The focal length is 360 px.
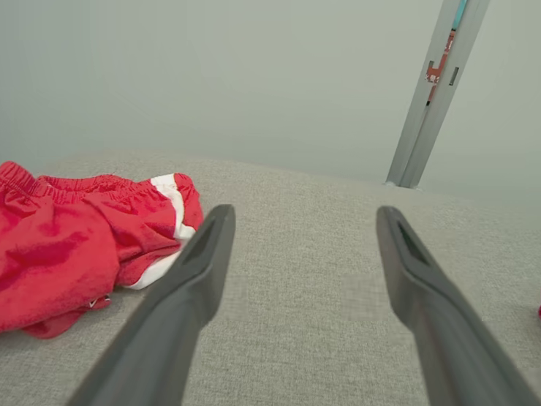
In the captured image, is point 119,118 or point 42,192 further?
point 119,118

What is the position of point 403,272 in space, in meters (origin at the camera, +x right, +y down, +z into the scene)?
(0.030, 0.016, 0.078)

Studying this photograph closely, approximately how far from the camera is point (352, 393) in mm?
212

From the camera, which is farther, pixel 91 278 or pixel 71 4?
pixel 71 4

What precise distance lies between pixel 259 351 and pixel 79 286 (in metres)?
0.12

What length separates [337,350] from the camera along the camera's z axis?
9.24 inches

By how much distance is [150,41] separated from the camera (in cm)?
68.6

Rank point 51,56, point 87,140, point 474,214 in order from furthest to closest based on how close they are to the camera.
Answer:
point 87,140
point 51,56
point 474,214

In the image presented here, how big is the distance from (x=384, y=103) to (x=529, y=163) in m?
0.35

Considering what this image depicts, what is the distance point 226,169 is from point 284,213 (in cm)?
12.5

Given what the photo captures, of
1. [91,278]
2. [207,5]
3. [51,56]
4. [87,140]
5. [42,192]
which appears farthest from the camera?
[87,140]

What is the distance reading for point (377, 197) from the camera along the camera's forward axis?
0.43m

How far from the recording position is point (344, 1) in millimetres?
619

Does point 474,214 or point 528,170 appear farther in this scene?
point 528,170

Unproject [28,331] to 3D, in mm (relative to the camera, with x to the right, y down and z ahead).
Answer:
(-148, 78, 224)

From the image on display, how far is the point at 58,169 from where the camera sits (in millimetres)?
417

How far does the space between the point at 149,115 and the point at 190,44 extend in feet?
0.57

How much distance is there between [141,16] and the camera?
2.181 ft

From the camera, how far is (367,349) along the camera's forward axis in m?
0.24

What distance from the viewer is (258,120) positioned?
74.4 centimetres

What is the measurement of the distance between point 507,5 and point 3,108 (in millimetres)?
1022

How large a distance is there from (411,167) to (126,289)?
671 millimetres

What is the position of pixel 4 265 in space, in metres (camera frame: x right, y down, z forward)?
(-0.161, 0.038, 0.223)
